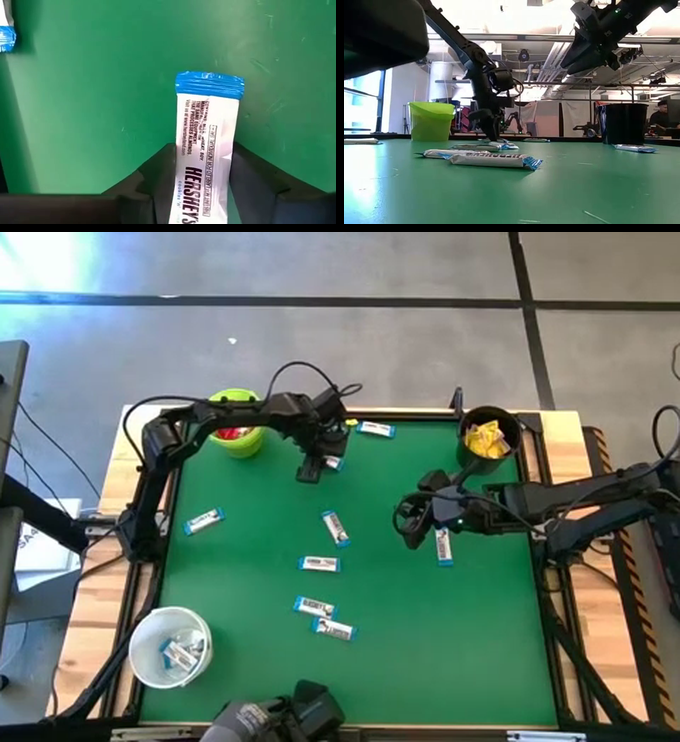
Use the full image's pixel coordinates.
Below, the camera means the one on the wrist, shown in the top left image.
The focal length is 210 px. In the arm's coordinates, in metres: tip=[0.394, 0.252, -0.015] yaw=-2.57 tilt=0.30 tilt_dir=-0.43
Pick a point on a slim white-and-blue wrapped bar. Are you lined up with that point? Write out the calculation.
Slim white-and-blue wrapped bar: at (203, 167)
Going straight down, the gripper lands at: (203, 152)
Error right in the image ≈ 0.001 m
Error up in the image ≈ -0.003 m
Image right, in the arm's axes = (cos(yaw), sin(yaw)) = (cos(-2.57), sin(-2.57)) = (-0.841, -0.541)
Image up, in the arm's axes = (-sin(yaw), cos(yaw)) = (0.541, -0.841)
Move = error right * image right + error up * image up = 0.001 * (-0.841, -0.541) + (-0.003) * (0.541, -0.841) = (-0.002, 0.002) m
Goal = tip + move = (0.394, 0.252) + (-0.002, 0.002) = (0.392, 0.254) m
Length of the move = sqrt((-0.002)^2 + 0.002^2) = 0.003 m
Lined up (within 0.02 m)? 0.003 < 0.02, so yes
